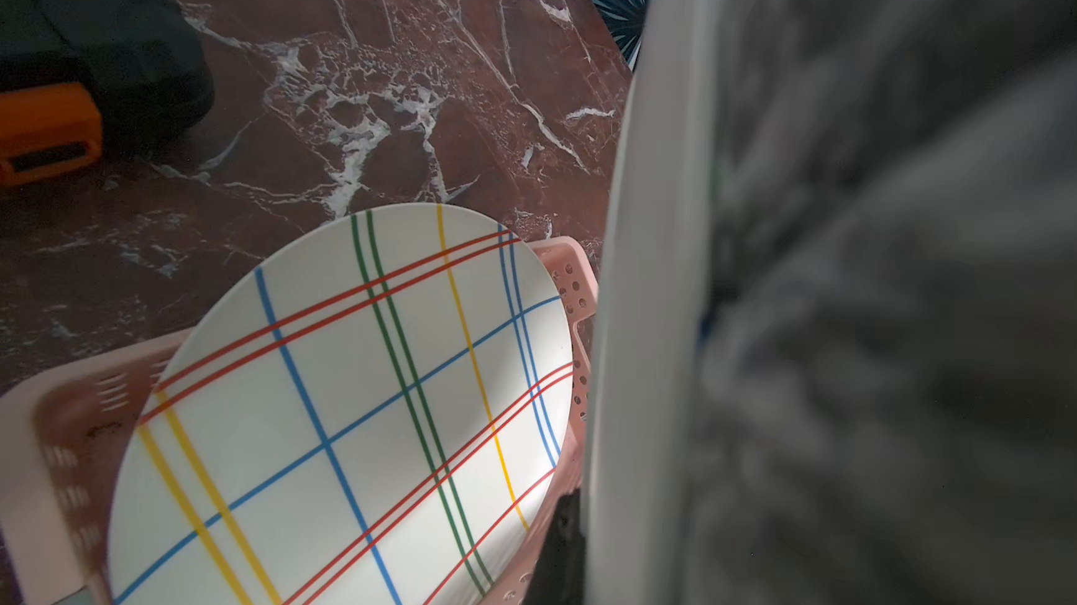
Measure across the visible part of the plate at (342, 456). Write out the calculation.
Physical span ≈ 24.8 cm
Edge pixels: (137, 425), (565, 425)
Span in the image = 565 - 137 = 428 px
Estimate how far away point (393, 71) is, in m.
0.371
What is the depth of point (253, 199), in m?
0.265
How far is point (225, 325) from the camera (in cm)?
16.6
